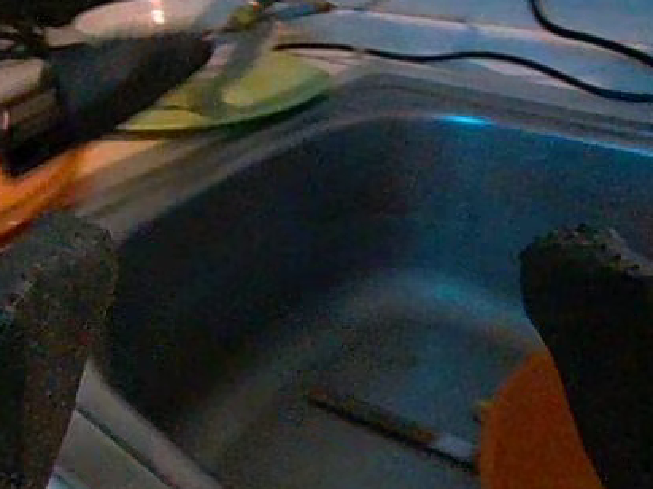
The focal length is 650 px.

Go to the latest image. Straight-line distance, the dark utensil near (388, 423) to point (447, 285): 13.3 cm.
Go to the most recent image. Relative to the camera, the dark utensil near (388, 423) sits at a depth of 45.9 cm.
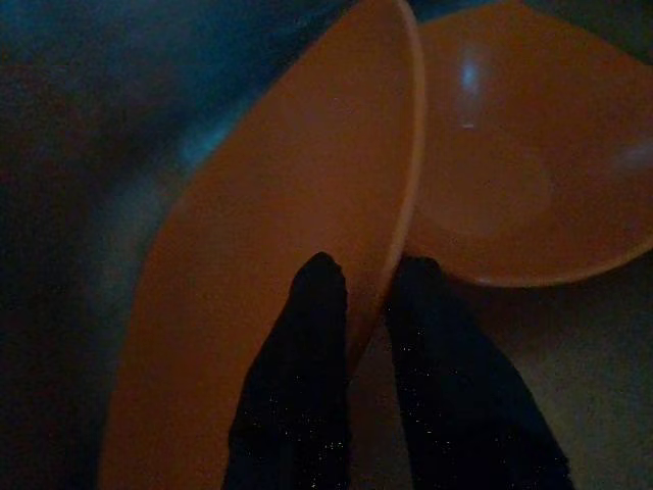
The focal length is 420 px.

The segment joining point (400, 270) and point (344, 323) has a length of 2.2 cm.
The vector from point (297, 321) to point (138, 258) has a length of 23.1 cm.
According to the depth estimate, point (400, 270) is 8.8 cm from the camera.
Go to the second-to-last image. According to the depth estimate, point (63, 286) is 8.0 cm from the camera.
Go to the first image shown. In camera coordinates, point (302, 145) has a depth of 45.6 cm.
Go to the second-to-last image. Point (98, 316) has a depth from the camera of 9.4 cm.
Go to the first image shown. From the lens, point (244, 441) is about 44.1 cm away.
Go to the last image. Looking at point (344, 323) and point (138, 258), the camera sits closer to point (344, 323).
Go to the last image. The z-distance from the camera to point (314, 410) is 5.9 cm.
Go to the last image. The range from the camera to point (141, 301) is 24.9 cm.
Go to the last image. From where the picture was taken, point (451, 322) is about 7.2 cm away.
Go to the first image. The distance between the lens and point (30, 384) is 7.2 cm.
